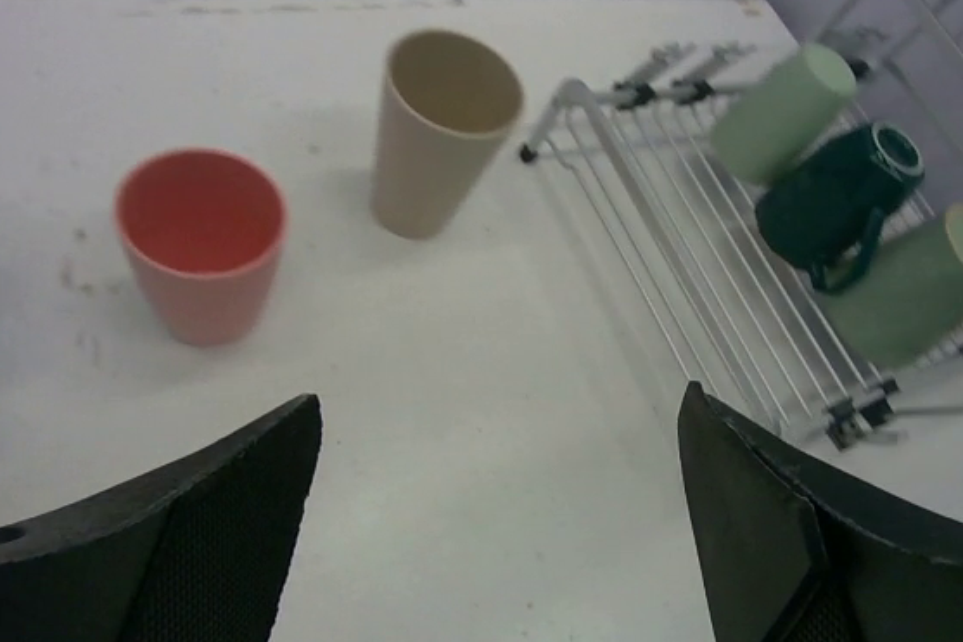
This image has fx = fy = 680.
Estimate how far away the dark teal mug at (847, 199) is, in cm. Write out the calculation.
Actual size ≈ 8.0 cm
Opposite edges: (802, 161), (881, 229)
Size in pixels = sqrt((881 - 802)^2 + (229 - 161)^2) = 104 px
Distance = focal length * actual size / size in pixels = 680 * 8.0 / 104 = 52.3 cm
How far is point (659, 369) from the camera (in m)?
0.523
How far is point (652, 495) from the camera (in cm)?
47.0
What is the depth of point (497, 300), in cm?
49.7
